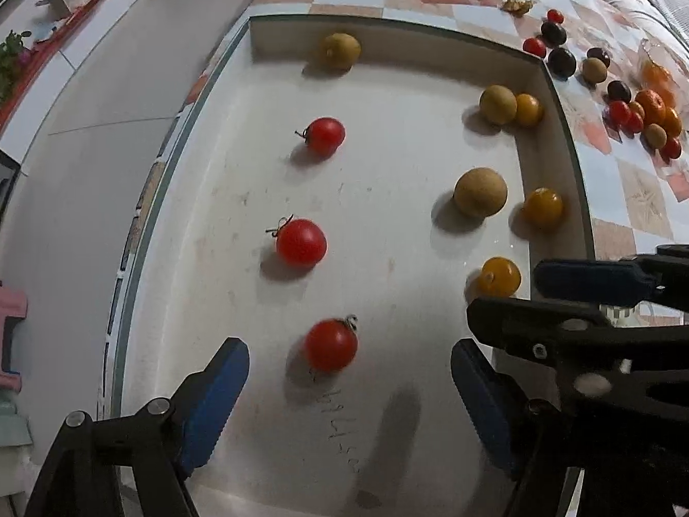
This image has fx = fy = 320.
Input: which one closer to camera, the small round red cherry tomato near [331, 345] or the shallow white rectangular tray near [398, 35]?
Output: the small round red cherry tomato
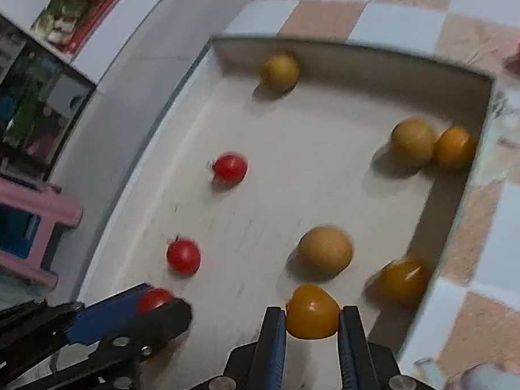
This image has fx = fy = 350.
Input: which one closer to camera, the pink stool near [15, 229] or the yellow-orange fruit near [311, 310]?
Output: the yellow-orange fruit
